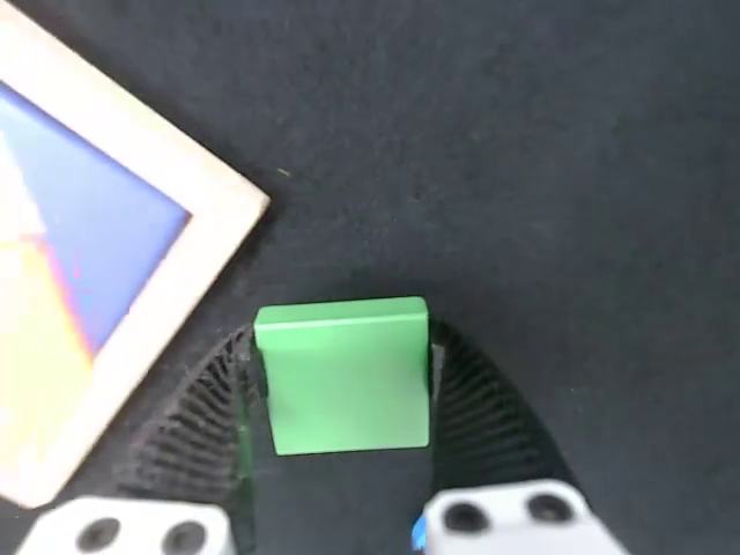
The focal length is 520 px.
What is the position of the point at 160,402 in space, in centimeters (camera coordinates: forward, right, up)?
(15.1, -5.8, -3.8)

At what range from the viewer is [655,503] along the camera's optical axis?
0.173m

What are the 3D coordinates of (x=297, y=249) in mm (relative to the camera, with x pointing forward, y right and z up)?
(133, -17, 5)

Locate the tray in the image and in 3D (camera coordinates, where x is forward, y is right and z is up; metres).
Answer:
(140, 139), at (0.117, -0.050, 0.029)

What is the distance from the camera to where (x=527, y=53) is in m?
0.116

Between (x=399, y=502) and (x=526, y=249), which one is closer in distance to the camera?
(x=526, y=249)

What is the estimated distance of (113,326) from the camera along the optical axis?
5.26 inches

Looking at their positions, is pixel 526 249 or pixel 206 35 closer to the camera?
pixel 206 35

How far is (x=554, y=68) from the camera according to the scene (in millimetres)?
117

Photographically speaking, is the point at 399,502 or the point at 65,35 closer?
the point at 65,35

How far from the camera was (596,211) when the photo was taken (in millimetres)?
131

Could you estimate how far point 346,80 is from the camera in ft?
0.383

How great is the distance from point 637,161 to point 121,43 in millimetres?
120

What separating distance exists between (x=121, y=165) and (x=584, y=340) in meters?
0.127

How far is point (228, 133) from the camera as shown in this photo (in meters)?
0.121

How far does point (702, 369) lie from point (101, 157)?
16.9 centimetres

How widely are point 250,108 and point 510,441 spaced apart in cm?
8.8

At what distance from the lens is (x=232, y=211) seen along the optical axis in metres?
0.123
